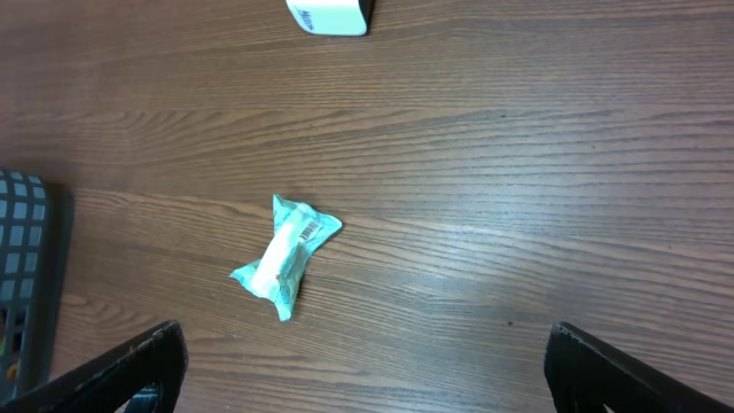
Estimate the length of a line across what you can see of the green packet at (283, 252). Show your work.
Real size ≈ 10.9 cm
Opposite edges: (259, 296), (310, 206)
Size in pixels = √((310 - 259)² + (296 - 206)²) = 103 px
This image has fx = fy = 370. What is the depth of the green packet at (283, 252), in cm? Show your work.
Distance = focal length × real size / size in pixels = 370 × 10.9 / 103 = 39.2 cm
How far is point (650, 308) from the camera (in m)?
0.31
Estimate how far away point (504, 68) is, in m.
0.38
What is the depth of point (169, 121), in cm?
52.8
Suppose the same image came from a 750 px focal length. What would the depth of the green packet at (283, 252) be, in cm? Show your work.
Distance = focal length × real size / size in pixels = 750 × 10.9 / 103 = 79.4 cm
